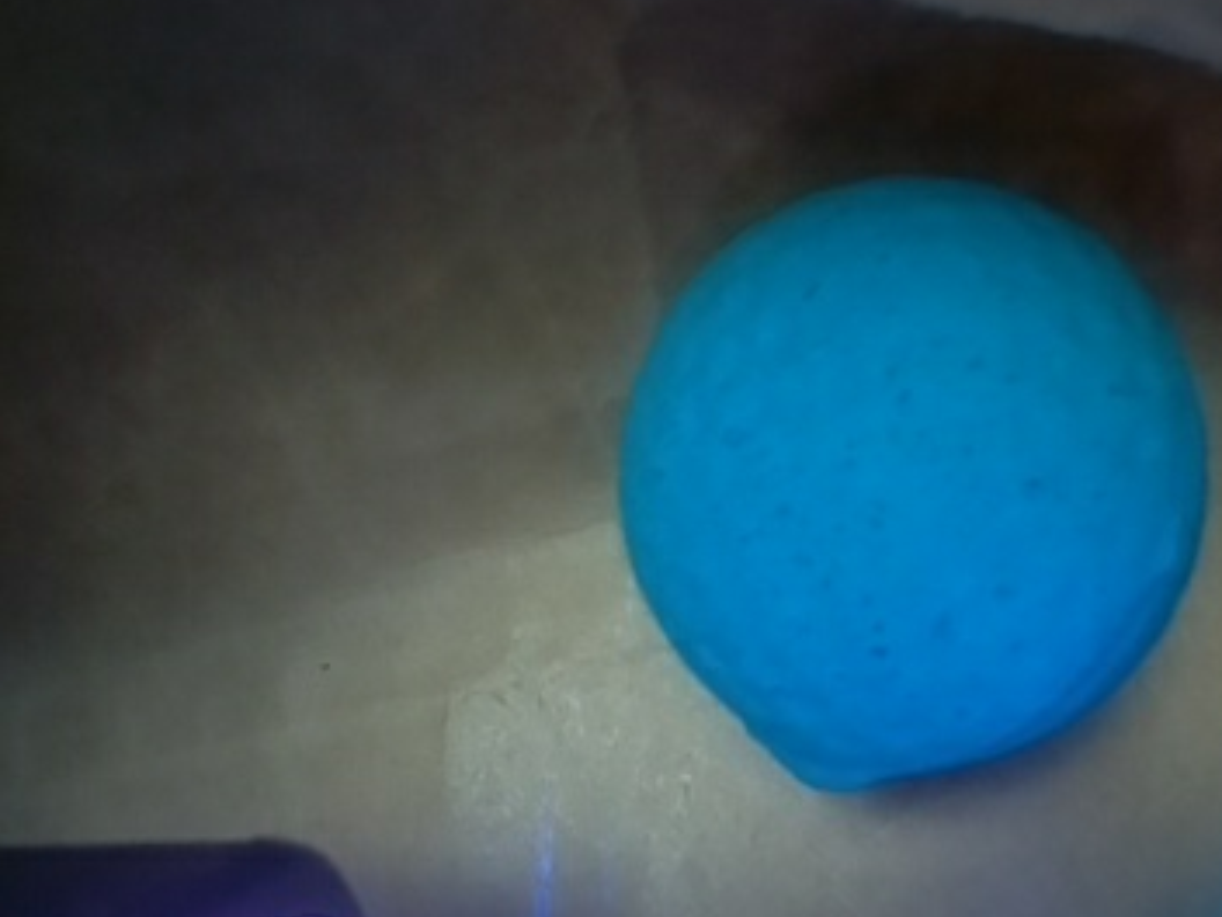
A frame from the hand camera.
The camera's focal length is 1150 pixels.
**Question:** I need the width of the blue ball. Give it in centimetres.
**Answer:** Approx. 3.8 centimeters

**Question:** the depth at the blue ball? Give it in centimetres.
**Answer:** Approx. 6.6 centimeters

